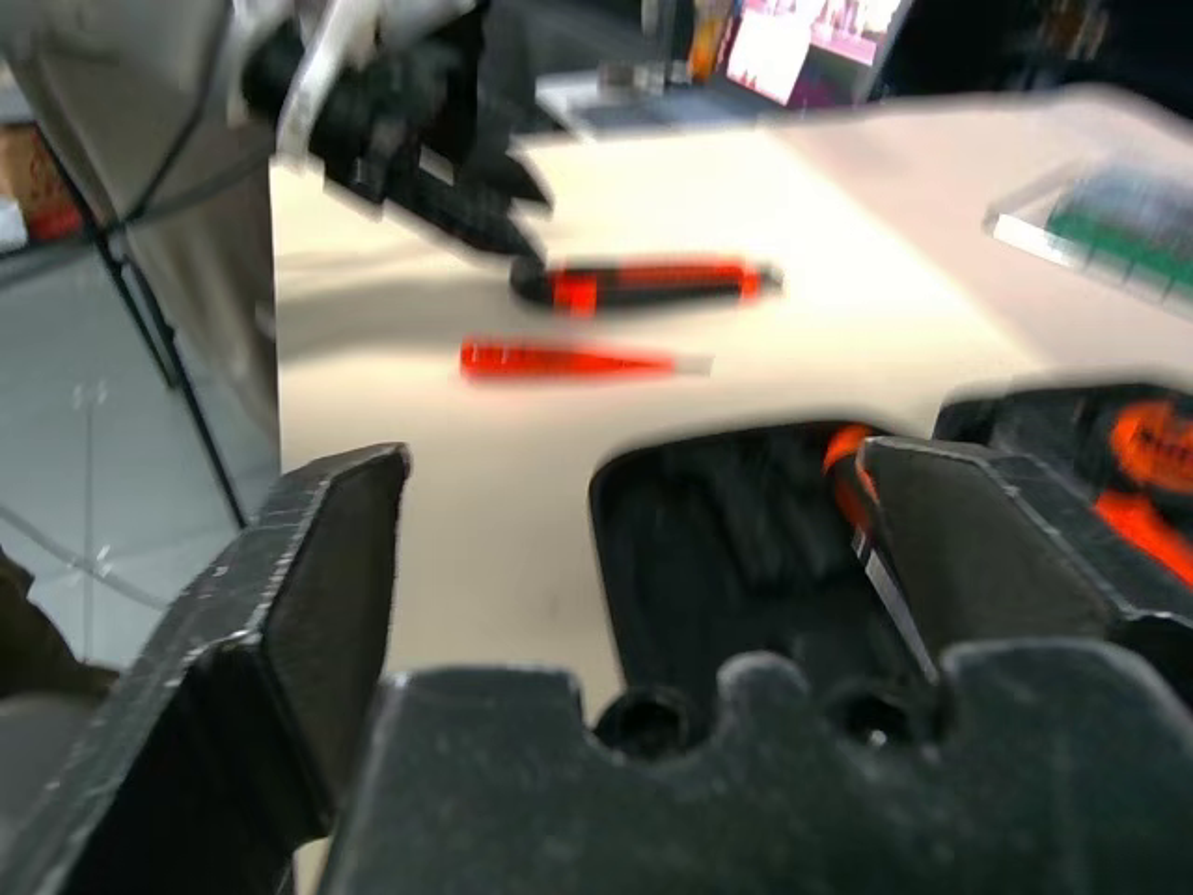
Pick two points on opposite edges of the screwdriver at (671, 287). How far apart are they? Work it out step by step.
Physical size ≈ 14.3 cm
Endpoints: (511, 286), (765, 289)
Apparent size = √((765 - 511)² + (289 - 286)²) = 254 px
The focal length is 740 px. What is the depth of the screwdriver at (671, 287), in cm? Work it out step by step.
Depth = focal length · physical size / apparent size = 740 · 14.3 / 254 = 41.7 cm
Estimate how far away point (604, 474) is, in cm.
27.0
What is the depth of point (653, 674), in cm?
22.3
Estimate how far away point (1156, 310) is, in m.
0.420
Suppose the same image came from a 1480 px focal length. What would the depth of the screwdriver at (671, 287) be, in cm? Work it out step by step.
Depth = focal length · physical size / apparent size = 1480 · 14.3 / 254 = 83.3 cm
